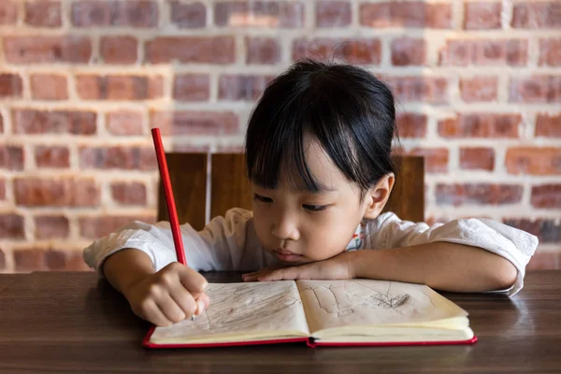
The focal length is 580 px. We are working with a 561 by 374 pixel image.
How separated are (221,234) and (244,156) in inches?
6.9

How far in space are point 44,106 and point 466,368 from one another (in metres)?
1.25

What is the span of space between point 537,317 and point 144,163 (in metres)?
1.03

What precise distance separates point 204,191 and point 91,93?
49 cm

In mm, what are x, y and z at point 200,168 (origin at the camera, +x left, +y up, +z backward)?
(156, 36, -1128)

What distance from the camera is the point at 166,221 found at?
1069 millimetres

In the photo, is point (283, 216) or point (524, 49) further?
point (524, 49)

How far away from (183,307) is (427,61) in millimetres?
1068

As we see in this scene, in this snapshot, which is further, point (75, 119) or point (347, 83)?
point (75, 119)

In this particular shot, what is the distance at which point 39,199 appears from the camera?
1457mm

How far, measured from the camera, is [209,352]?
20.2 inches

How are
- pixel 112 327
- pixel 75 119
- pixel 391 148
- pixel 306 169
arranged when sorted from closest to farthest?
1. pixel 112 327
2. pixel 306 169
3. pixel 391 148
4. pixel 75 119

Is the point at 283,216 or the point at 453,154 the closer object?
the point at 283,216

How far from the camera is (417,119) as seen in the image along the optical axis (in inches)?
56.6

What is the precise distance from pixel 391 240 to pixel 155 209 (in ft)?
2.29

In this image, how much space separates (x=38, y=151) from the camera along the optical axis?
1.44 m

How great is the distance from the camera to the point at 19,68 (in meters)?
1.43

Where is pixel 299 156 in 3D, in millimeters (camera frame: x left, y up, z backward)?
(-26, 42, -789)

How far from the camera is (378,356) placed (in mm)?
503

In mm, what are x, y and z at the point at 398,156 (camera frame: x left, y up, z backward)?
(-227, 58, -1105)

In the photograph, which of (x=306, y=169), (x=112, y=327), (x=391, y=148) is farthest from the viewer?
(x=391, y=148)

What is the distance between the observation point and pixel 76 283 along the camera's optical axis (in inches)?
31.8

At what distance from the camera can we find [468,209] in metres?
1.47
